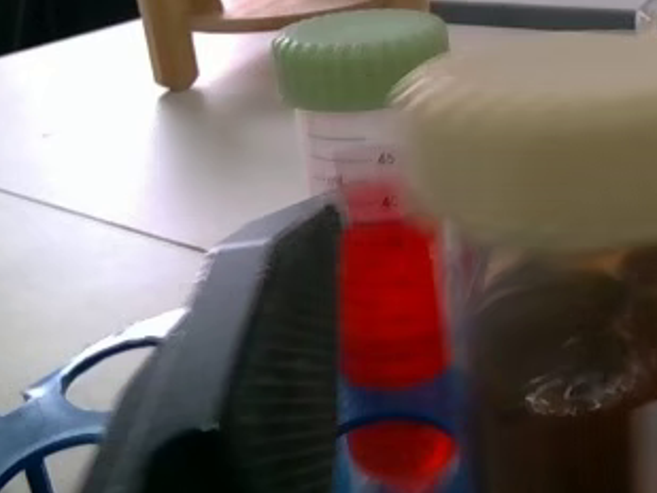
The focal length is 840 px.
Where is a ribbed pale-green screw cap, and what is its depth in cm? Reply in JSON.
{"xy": [341, 62], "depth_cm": 15.9}
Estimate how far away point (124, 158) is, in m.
0.461
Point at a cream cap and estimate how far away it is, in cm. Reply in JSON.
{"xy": [564, 141], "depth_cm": 8.2}
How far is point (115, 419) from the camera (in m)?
0.067
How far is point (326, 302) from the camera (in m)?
0.092
